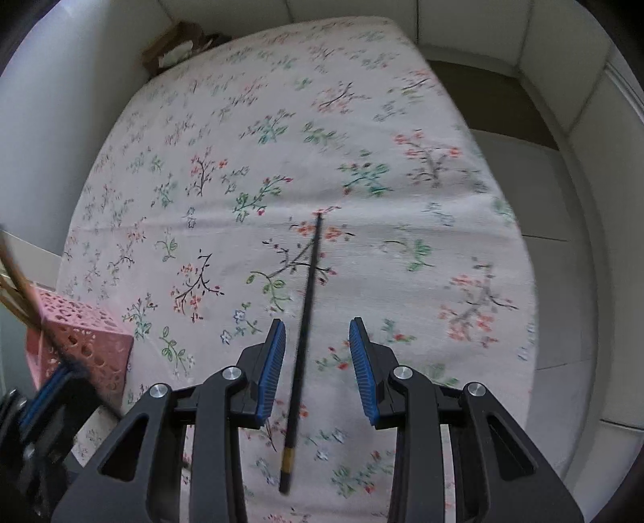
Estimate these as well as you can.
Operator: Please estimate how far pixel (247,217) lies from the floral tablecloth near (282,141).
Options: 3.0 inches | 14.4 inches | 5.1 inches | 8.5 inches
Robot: 3.0 inches
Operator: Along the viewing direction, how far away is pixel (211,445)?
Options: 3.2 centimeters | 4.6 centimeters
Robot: 4.6 centimeters
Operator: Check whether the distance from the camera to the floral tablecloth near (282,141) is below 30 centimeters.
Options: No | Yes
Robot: Yes
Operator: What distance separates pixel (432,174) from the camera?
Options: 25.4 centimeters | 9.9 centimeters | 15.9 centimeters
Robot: 15.9 centimeters
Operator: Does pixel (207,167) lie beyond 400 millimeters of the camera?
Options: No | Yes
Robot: No
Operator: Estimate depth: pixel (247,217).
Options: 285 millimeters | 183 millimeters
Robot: 183 millimeters
